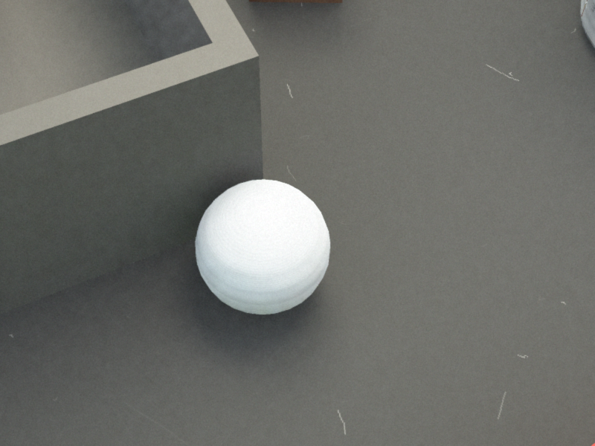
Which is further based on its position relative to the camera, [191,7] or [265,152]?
[265,152]

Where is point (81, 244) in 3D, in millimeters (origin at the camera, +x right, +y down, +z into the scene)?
(-64, 6, 297)

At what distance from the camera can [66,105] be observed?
25.6 centimetres

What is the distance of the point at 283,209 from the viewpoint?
282 mm

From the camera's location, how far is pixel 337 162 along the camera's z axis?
1.114 ft

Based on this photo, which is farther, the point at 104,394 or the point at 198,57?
the point at 104,394

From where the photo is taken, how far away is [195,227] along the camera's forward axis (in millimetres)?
318

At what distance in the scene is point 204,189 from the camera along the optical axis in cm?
30.3

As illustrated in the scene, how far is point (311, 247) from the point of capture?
0.931 ft

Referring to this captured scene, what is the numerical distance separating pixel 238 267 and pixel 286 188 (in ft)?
0.093

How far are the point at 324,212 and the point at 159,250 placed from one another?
55 millimetres

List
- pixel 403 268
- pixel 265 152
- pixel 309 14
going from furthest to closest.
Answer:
pixel 309 14 → pixel 265 152 → pixel 403 268

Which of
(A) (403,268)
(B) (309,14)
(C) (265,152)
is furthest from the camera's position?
(B) (309,14)

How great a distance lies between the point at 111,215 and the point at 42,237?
0.067 feet

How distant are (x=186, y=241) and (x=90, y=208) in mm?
44

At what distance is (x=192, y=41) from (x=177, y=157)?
3.5 centimetres

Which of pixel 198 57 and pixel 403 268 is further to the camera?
pixel 403 268

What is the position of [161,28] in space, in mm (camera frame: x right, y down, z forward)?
(-45, -63, 328)

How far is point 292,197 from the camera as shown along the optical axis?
287mm

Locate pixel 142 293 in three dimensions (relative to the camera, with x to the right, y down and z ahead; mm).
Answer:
(-48, 22, 312)

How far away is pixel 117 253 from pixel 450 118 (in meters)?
0.125

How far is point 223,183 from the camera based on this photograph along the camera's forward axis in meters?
0.305

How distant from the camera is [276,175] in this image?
1.104ft
